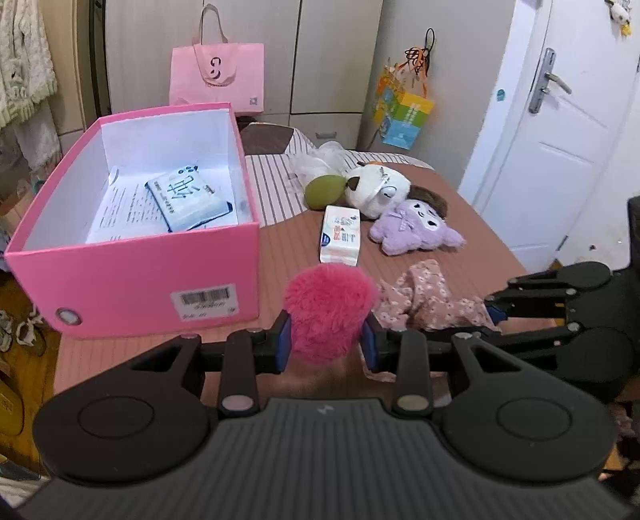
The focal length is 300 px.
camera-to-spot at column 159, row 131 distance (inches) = 14
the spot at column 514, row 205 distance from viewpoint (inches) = 36
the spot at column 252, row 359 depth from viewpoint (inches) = 3
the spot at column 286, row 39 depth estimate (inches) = 35
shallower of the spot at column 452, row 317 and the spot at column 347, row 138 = spot at column 452, row 317
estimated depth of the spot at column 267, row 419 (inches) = 2
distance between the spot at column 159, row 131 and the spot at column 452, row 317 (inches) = 16
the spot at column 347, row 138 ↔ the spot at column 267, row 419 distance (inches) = 54
